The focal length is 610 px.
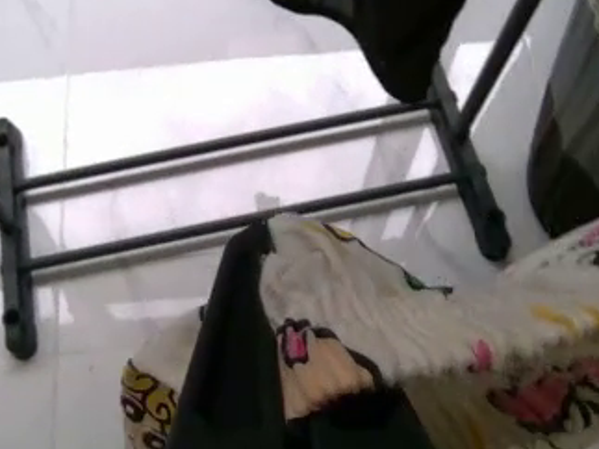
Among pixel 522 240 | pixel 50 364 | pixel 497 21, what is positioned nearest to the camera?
pixel 50 364

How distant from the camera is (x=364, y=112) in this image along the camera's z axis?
102.3cm

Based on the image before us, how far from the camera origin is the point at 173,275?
897mm

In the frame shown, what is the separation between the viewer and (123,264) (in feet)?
2.94

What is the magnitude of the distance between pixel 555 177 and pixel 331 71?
407mm

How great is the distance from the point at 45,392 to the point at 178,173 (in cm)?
39.8

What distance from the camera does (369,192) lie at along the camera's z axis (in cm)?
97.1

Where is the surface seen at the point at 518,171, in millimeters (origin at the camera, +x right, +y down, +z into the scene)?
(342, -83, 1025)

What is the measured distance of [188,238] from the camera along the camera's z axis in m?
0.92

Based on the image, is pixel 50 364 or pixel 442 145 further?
pixel 442 145

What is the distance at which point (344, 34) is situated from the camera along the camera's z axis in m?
1.12

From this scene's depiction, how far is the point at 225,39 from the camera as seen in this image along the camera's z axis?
1.10 meters

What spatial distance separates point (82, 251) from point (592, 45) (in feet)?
2.34

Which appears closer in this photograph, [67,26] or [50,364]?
[50,364]

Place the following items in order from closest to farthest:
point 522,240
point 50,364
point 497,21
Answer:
1. point 50,364
2. point 522,240
3. point 497,21

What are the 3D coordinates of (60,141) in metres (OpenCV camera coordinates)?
(-0.406, -0.140, 0.982)

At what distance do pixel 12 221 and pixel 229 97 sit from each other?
1.368 ft

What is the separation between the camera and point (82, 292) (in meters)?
0.87

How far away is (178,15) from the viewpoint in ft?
3.65

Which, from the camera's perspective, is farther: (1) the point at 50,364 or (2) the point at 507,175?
(2) the point at 507,175

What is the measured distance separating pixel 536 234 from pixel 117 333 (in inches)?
25.58

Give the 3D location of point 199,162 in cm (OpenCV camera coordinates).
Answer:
(-16.9, -10.2, 98.6)

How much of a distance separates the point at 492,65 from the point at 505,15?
38.4 centimetres
